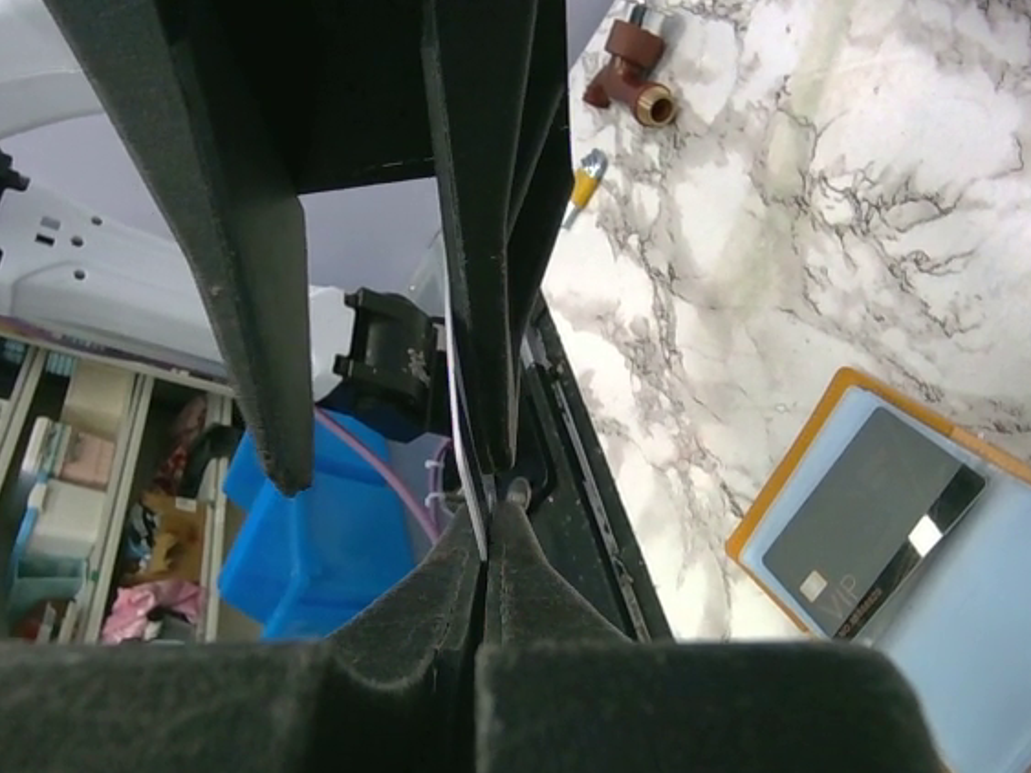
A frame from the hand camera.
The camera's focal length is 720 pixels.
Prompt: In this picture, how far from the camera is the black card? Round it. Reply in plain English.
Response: Looks like 28cm.

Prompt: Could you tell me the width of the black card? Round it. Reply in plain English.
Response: 5cm or so.

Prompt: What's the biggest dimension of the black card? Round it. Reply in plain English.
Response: Roughly 8cm at its longest.

